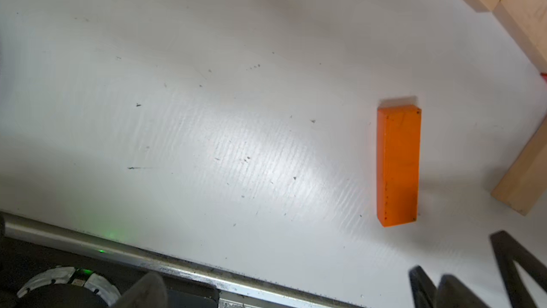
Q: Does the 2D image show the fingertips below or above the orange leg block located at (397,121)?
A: below
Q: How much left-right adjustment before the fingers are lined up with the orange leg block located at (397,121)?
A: 6.9 centimeters to the right
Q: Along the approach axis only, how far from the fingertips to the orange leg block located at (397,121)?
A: ~12.0 centimeters
